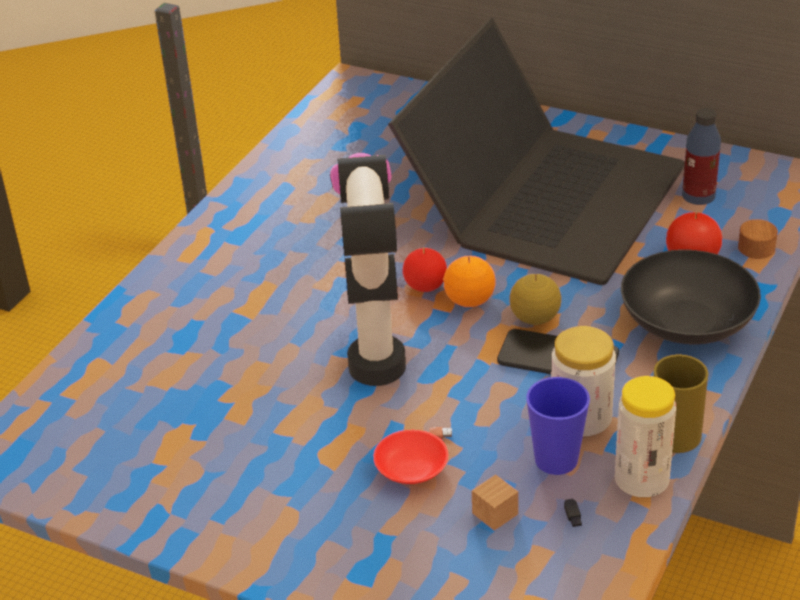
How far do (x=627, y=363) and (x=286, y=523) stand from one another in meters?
0.53

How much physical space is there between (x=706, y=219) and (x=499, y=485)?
0.59 m

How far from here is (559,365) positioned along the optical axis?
193.7 cm

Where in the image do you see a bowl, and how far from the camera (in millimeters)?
(690, 296), 2204 millimeters

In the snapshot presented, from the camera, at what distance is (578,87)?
8.593 ft

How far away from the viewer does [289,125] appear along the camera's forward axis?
262.7 cm

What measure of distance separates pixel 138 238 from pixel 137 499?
2.07 m

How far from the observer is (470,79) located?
2411 millimetres

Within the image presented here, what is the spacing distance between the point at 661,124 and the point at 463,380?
0.73 m

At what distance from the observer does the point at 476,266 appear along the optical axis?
85.79 inches

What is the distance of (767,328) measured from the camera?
2.15 m

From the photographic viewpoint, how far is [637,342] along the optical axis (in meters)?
2.14

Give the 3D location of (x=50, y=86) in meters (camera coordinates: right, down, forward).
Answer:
(-1.043, -0.637, 4.569)

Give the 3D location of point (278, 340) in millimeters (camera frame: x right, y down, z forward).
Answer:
(-173, 58, 2175)

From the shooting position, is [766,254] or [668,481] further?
[766,254]

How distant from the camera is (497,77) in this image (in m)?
2.47

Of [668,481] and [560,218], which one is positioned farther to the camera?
[560,218]
